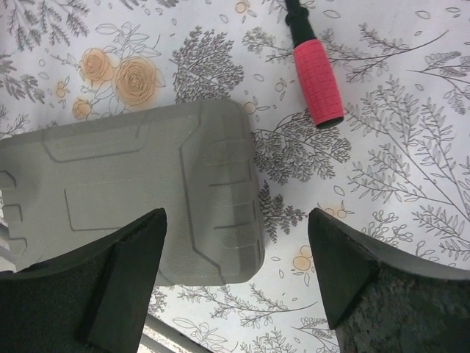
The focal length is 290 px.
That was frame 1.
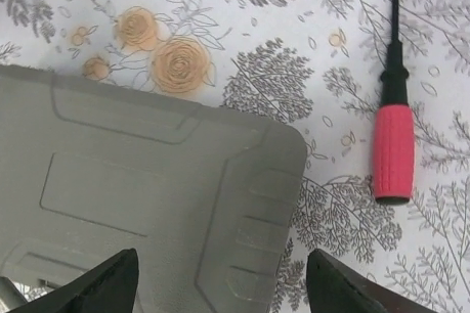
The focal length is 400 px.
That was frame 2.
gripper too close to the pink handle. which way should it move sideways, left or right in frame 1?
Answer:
left
